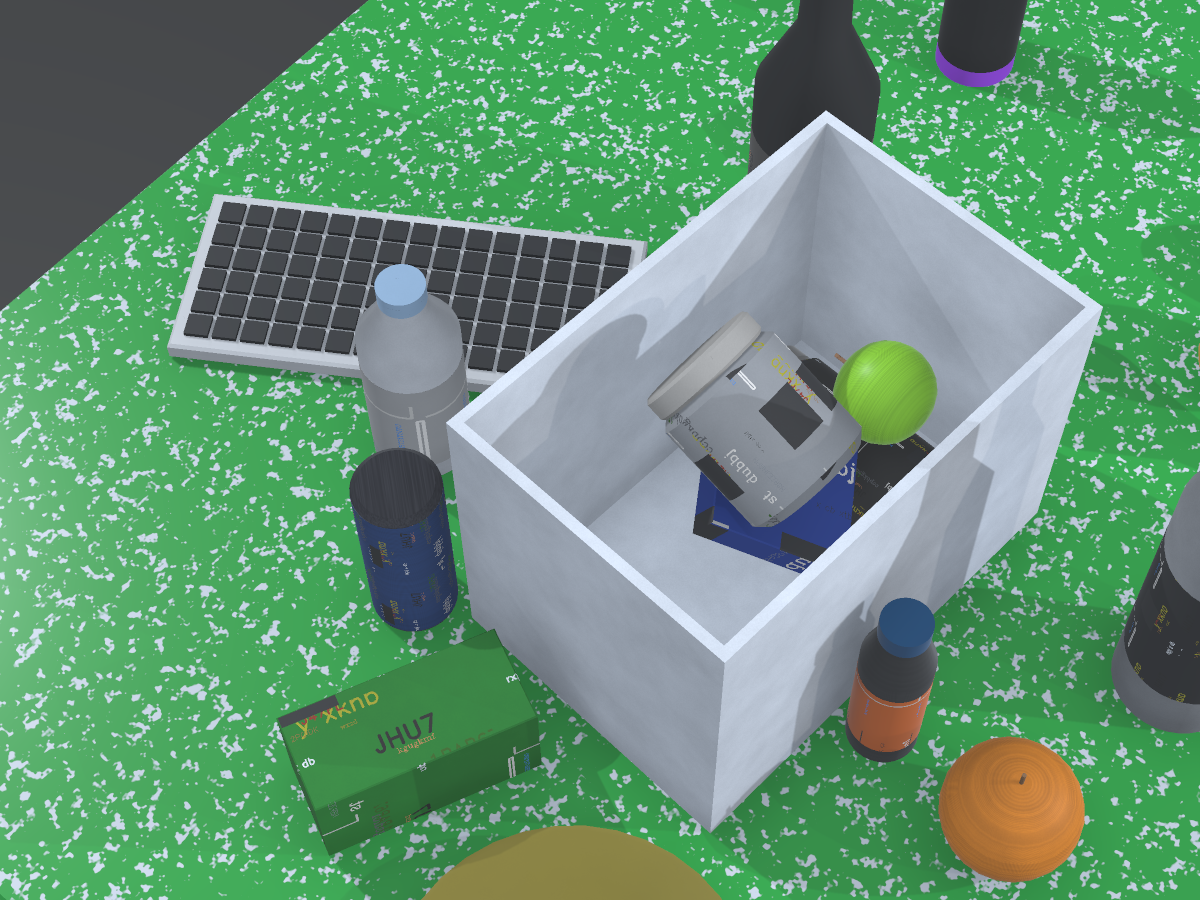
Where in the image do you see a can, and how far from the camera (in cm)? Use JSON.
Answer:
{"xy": [405, 538], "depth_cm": 120.1}

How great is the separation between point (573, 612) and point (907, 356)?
248 millimetres

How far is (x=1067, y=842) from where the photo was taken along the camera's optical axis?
1.168 meters

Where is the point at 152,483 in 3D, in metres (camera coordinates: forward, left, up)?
(1.360, 0.285, -0.021)

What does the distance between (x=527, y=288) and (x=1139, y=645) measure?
0.463m

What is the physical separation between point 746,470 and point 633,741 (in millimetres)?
188

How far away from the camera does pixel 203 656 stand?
50.96 inches

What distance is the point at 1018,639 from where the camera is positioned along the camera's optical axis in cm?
129.4

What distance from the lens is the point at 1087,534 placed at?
4.371ft

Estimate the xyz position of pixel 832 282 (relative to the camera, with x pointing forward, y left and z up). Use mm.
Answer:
(1334, -145, 105)

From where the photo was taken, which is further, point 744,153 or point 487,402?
point 744,153

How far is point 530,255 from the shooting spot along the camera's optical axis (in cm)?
143.3

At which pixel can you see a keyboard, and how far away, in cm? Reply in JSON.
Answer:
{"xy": [330, 264], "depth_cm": 143.0}

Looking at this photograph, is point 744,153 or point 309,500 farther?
point 744,153

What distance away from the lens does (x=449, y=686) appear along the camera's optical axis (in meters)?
1.207

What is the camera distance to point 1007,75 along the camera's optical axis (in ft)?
5.034

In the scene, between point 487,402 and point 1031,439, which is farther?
point 1031,439

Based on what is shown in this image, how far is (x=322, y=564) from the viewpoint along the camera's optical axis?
132.7cm

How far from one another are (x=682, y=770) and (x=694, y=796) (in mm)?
23
